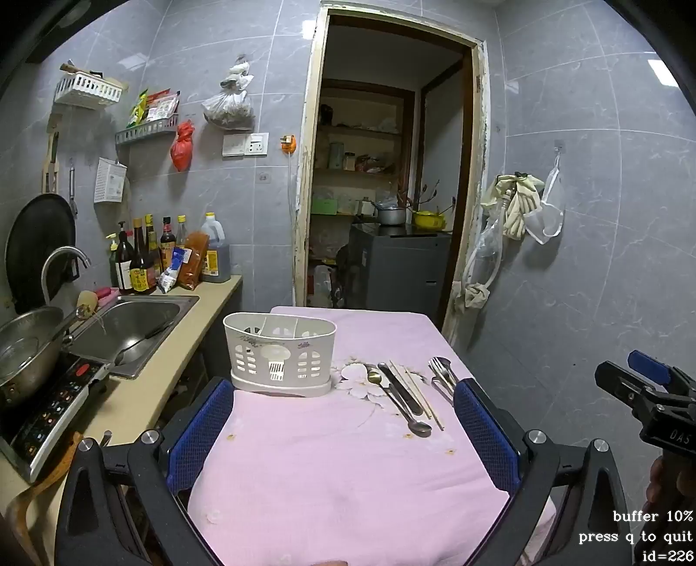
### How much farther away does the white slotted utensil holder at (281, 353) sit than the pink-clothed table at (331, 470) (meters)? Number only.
0.097

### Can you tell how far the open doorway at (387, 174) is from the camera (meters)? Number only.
2.120

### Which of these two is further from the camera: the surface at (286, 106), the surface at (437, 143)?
surface at (437, 143)

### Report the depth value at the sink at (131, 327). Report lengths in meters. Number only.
0.700

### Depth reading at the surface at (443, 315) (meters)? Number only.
1.261

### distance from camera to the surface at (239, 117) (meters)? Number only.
0.690

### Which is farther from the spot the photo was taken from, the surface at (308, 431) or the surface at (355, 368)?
surface at (355, 368)

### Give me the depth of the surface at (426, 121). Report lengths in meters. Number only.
1.691

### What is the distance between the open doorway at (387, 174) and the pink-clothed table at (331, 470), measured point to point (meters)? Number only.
2.286

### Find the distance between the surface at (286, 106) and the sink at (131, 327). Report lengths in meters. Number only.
0.949

